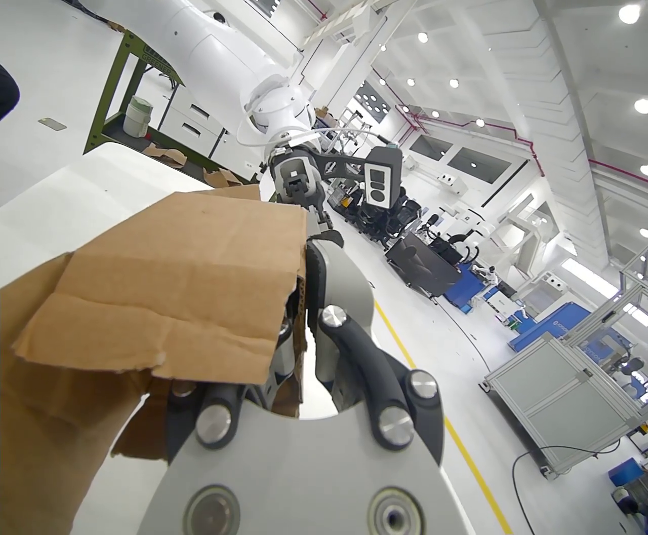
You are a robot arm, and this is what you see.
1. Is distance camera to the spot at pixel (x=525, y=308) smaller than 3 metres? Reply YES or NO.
NO
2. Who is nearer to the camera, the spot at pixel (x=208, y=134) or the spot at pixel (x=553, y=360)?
The spot at pixel (x=208, y=134) sits closer.
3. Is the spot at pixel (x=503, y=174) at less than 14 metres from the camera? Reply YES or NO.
YES
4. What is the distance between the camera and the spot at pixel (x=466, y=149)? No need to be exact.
Looks like 6.4 metres.
